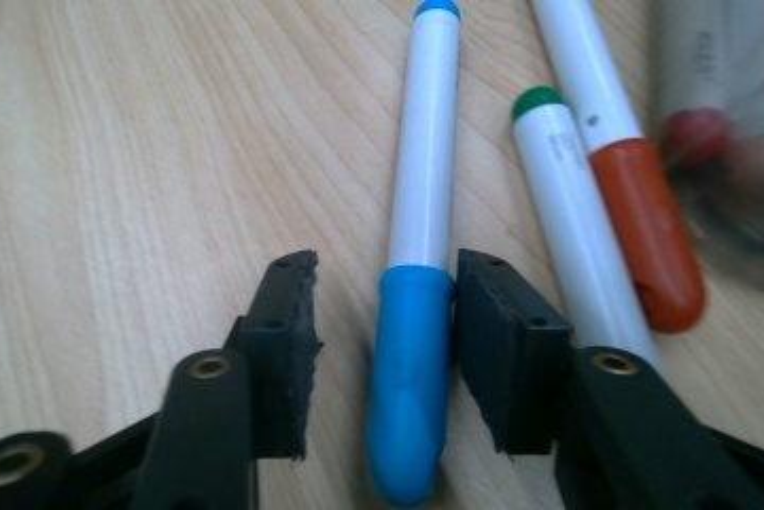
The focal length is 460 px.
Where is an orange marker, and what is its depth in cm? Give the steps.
Location: (624, 156)
Edge pixels: (594, 170), (654, 148)
Size in pixels = sqrt((654 - 594)^2 + (170 - 148)^2) = 64 px
Real size: about 1.5 cm
Distance from the camera = focal length * real size / size in pixels = 460 * 1.5 / 64 = 10.8 cm
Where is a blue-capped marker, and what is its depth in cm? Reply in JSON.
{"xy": [408, 406], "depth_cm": 8.9}
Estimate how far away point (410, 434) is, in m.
0.087
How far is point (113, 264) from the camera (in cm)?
11.7
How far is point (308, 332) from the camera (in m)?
0.084
